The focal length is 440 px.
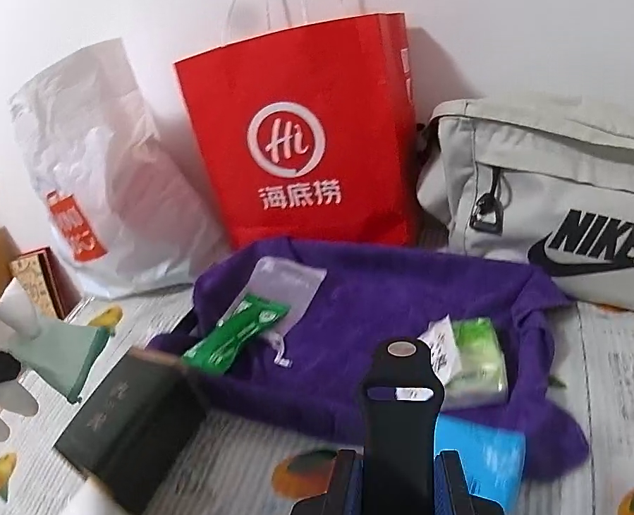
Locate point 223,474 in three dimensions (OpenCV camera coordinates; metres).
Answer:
(-0.079, 0.163, 0.303)

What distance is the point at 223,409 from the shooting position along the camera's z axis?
356 millimetres

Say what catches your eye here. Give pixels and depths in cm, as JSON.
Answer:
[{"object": "black rubbery strap", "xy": [399, 437], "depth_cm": 10.7}]

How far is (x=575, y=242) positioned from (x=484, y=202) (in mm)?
95

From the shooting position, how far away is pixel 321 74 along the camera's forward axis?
0.406 m

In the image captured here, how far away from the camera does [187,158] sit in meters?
0.627

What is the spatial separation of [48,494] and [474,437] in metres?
0.391

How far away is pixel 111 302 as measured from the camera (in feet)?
1.903

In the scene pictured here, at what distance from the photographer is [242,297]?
0.471 metres

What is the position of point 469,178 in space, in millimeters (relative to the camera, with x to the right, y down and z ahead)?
(146, -83, 408)

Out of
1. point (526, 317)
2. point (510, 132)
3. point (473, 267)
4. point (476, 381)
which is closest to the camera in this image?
point (476, 381)

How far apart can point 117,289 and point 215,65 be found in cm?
31.7

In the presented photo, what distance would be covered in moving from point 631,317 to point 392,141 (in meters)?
0.299

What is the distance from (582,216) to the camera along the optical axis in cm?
33.5

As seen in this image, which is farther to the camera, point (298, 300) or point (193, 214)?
point (193, 214)

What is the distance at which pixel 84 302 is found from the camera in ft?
2.002

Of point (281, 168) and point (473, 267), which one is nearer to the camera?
point (473, 267)

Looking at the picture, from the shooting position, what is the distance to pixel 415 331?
0.382 meters
